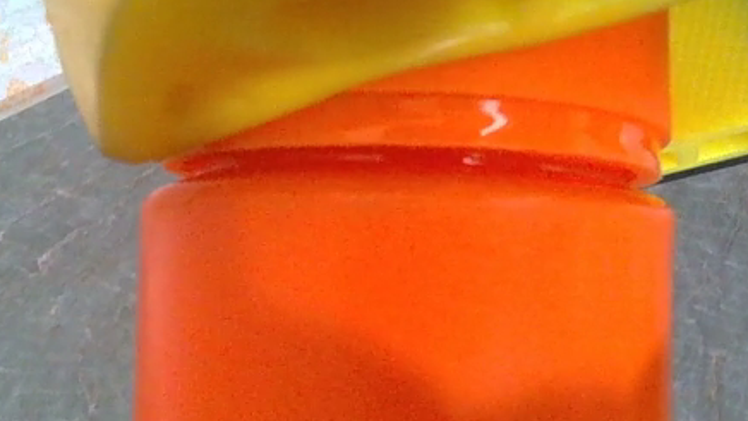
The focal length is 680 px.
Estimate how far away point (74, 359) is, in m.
0.347
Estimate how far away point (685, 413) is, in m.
0.335
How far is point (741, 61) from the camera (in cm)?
8.6
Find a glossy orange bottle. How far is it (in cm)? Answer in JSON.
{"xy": [405, 287], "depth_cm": 5.2}
